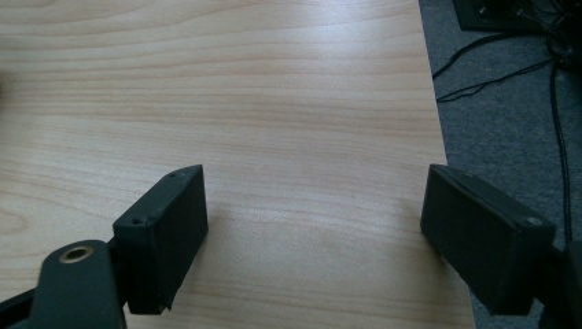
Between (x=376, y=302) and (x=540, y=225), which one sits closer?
(x=540, y=225)

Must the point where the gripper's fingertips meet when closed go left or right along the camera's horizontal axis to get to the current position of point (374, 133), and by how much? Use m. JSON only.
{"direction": "right", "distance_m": 0.025}

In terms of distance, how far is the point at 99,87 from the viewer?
0.14 metres

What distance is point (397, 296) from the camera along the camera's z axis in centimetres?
9.3

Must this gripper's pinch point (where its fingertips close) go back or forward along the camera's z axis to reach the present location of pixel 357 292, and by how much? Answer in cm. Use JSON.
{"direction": "back", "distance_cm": 1.9}

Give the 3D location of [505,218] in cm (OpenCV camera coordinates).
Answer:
(4.4, 1.1, 6.1)

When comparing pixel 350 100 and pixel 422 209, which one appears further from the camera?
pixel 350 100

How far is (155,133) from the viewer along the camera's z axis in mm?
124

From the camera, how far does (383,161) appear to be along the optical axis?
0.381 ft

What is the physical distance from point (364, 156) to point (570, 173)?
1.14m

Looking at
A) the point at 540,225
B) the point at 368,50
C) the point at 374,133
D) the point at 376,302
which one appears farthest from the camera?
the point at 368,50

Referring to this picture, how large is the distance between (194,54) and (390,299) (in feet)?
0.44

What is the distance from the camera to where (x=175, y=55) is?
0.478 ft

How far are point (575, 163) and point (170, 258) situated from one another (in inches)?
49.00

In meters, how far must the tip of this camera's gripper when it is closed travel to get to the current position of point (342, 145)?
0.02

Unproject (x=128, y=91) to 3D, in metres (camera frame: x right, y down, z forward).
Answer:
(-0.074, -0.033, 0.135)

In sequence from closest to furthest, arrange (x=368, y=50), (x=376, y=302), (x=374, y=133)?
(x=376, y=302) → (x=374, y=133) → (x=368, y=50)

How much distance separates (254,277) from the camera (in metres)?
0.10

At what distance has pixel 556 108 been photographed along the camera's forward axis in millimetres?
1020

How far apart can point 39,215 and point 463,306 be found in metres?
0.15

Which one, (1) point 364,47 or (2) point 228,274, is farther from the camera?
(1) point 364,47

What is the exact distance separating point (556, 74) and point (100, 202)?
4.859 feet

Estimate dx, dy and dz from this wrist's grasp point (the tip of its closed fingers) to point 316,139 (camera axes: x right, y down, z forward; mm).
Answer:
(2, -17, 9)

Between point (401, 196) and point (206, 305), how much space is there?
7.6cm

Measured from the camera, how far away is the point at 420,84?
5.30 inches

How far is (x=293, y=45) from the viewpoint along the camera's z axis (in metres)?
0.15

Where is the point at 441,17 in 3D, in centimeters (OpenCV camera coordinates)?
(64.7, -63.2, 127.1)
